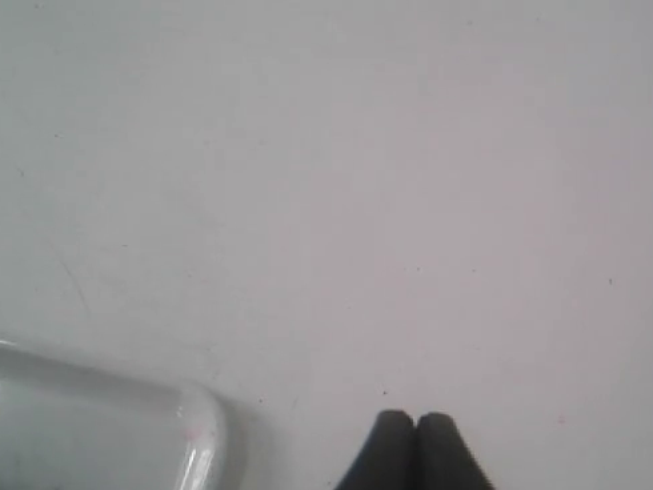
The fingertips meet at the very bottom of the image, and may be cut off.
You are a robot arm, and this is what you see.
1. From the wrist camera view, is the white plate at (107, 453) on the gripper's left side? Answer yes or no.
Yes
2. how far is the white plate in front of gripper along the direction its pointing
0.155m
